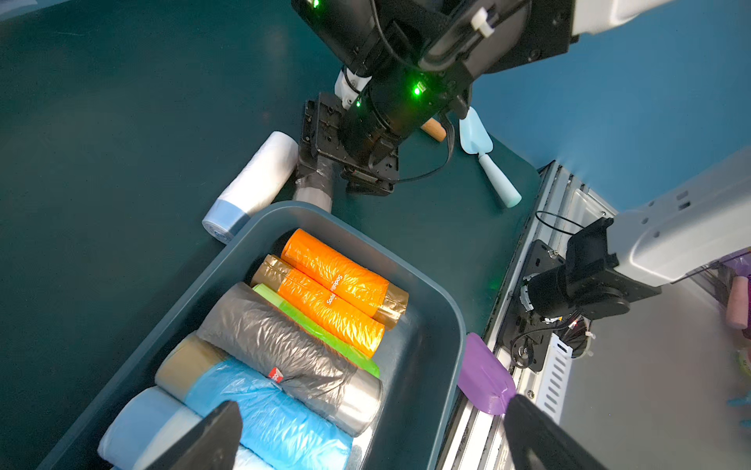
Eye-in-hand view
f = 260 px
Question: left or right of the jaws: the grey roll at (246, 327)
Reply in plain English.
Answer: Horizontally, the grey roll at (246, 327) is offset from the gripper to the left.

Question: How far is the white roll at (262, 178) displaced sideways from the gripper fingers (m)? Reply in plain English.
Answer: Lining my fingers up with the white roll at (262, 178) takes a sideways move of 0.128 m left.

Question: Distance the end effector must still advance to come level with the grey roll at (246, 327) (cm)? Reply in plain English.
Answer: Along the gripper's pointing direction, the grey roll at (246, 327) lies ahead of the fingertips by 9.3 cm.

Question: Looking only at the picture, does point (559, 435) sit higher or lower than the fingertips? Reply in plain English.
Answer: Point (559, 435) is lower in the picture.

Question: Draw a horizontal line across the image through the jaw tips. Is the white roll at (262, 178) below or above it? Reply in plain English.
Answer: The white roll at (262, 178) appears above the jaw tips in the image.

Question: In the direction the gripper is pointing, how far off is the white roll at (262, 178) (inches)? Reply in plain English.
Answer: Along where the gripper points, the separation between its tips and the white roll at (262, 178) is 9.9 in.

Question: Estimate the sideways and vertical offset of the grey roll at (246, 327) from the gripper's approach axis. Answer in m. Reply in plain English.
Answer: Aligning the claw with the grey roll at (246, 327) in the end effector's frame takes 0.094 m left and 0.049 m down.

